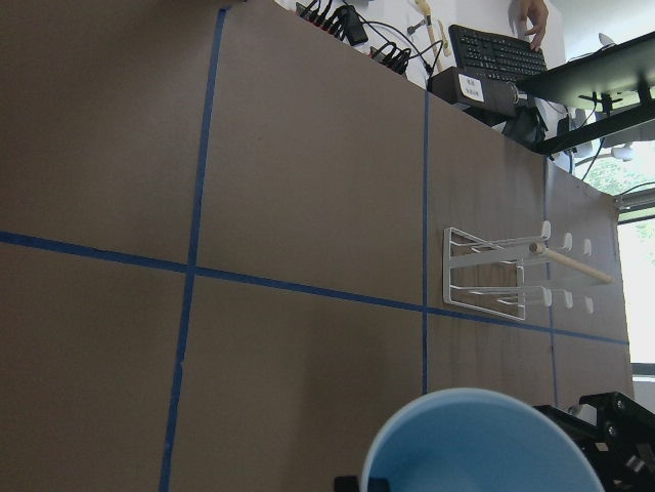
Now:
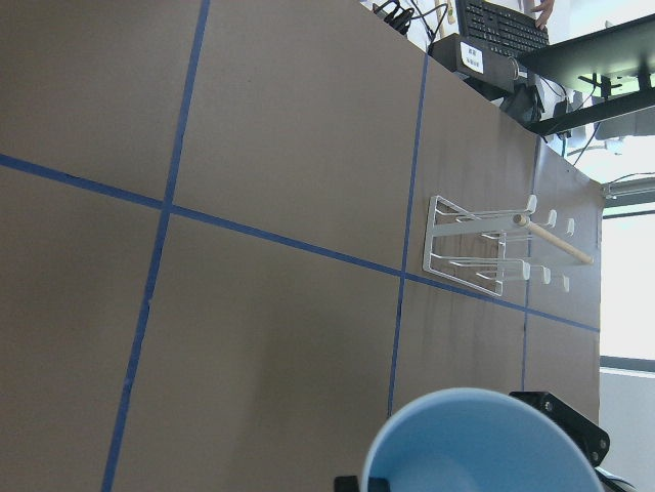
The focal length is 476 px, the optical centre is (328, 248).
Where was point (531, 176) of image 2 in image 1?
[542, 197]
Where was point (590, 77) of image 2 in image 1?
[590, 95]
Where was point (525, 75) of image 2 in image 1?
[525, 97]
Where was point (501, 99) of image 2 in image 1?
[504, 124]
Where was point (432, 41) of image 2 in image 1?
[430, 75]
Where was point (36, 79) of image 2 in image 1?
[61, 162]
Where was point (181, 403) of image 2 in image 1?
[218, 462]
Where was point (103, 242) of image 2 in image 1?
[133, 310]
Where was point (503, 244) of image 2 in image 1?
[521, 268]
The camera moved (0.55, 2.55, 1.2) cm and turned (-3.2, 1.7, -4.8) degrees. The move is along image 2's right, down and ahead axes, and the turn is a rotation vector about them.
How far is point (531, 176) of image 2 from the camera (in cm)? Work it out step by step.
Match in image 1: (542, 197)
Lens distortion: small
With the camera's turn undone = (542, 197) rotated by (3.2, -1.7, 4.8) degrees = (531, 188)
Disparity in y = 188 - 176 = 12 px
Pixels from centre = 188 - 248 = -60 px
Depth = (focal length · move down - pixels from centre · move ahead) / disparity = (476 · 2.55 - (-60) · 1.2) / 12 = (1213.8 - (-72)) / 12 = 1285.8 / 12 = 107.1 cm
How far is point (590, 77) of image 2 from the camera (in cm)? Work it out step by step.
Match in image 1: (590, 95)
Lens distortion: small
With the camera's turn undone = (590, 95) rotated by (3.2, -1.7, 4.8) degrees = (589, 90)
Disparity in y = 90 - 77 = 13 px
Pixels from centre = 90 - 248 = -158 px
Depth = (focal length · move down - pixels from centre · move ahead) / disparity = (476 · 2.55 - (-158) · 1.2) / 13 = (1213.8 - (-189.6)) / 13 = 1403.4 / 13 = 108.0 cm
